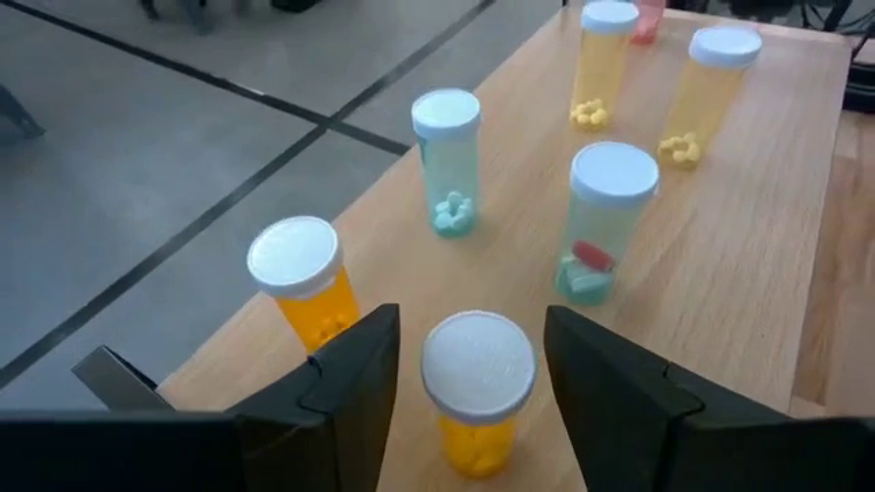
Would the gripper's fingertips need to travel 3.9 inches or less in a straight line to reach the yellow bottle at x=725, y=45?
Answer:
no
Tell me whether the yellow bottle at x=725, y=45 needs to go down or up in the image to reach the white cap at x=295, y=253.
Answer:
down
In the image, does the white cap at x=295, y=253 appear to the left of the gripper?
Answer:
yes
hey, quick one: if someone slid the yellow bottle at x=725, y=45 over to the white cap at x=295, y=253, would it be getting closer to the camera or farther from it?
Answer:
closer
